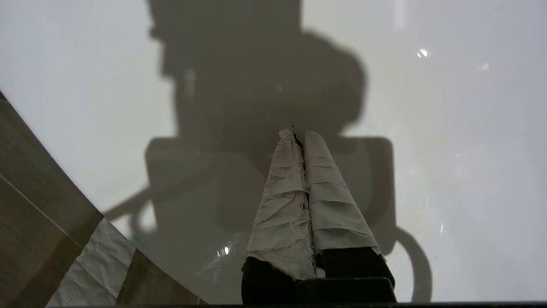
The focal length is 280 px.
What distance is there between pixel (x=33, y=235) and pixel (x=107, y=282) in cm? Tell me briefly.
Looks like 15.7 centimeters.
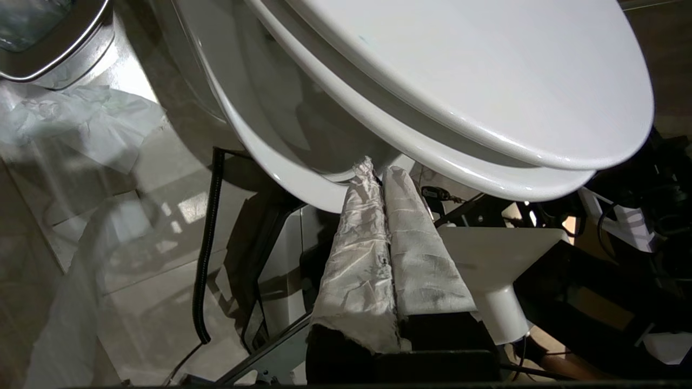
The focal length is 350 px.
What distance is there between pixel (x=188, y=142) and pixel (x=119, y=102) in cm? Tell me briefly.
Looks like 15.1 centimeters.
